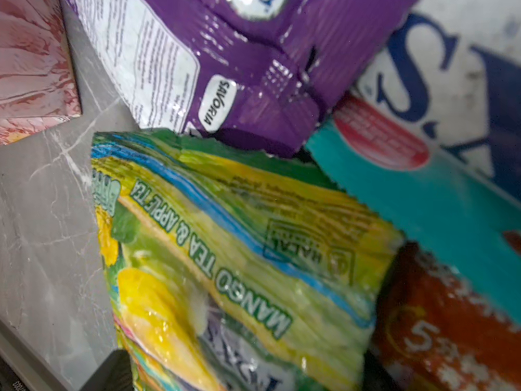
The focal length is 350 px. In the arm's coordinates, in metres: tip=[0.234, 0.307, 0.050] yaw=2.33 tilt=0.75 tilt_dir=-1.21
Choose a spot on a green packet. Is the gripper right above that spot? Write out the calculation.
Green packet: at (237, 276)
Where the gripper would land: (234, 367)
Gap right in the image: about 0.004 m
Gap up in the image: about 0.028 m
Image right, in the arm's axes = (cos(yaw), sin(yaw)) = (cos(2.33), sin(2.33)) = (-0.688, 0.725)
Image up, in the arm's axes = (-sin(yaw), cos(yaw)) = (-0.725, -0.688)
Move = gap right * image right + gap up * image up = 0.004 * (-0.688, 0.725) + 0.028 * (-0.725, -0.688) = (-0.023, -0.016) m
New position = tip + move = (0.234, 0.307) + (-0.023, -0.016) = (0.211, 0.291) m
Length of the move = sqrt((-0.023)^2 + (-0.016)^2) = 0.028 m
Lined up (within 0.02 m)? 0.028 >= 0.02, so no
